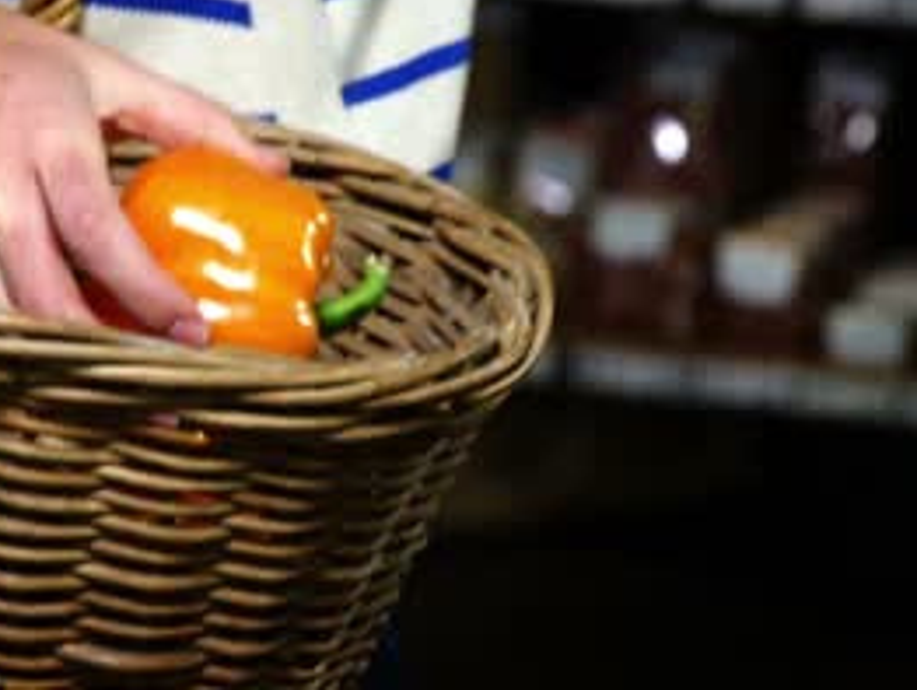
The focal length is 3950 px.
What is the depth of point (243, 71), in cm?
148.7
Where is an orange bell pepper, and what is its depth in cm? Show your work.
Position in the image: (236, 246)
Endpoints: (155, 159), (316, 348)
Size in pixels = sqrt((316 - 155)^2 + (348 - 159)^2) = 248 px
True size: about 8.5 cm
Distance from the camera = focal length * true size / size in pixels = 3950 * 8.5 / 248 = 135.4 cm
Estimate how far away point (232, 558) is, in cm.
123.9
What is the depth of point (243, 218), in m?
1.343
